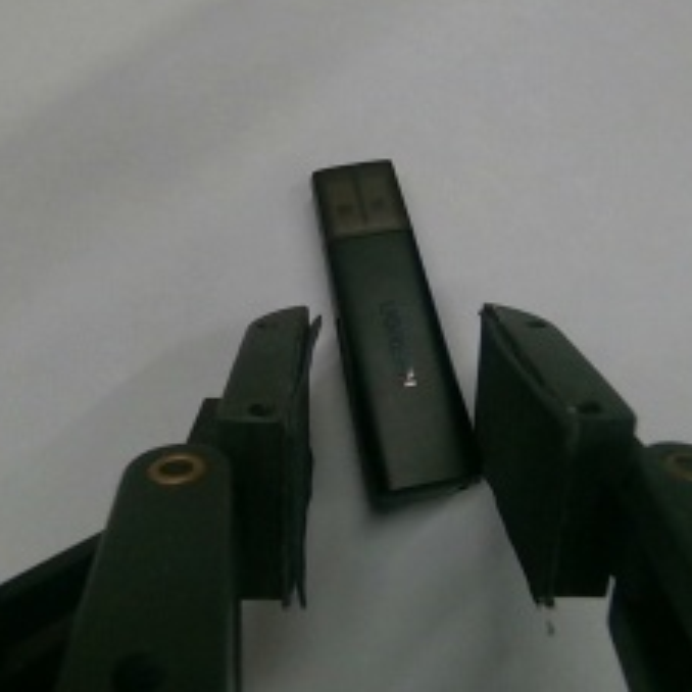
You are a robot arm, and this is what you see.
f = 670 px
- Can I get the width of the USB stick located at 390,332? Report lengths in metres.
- 0.017 metres
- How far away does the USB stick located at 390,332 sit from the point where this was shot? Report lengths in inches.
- 4.4 inches
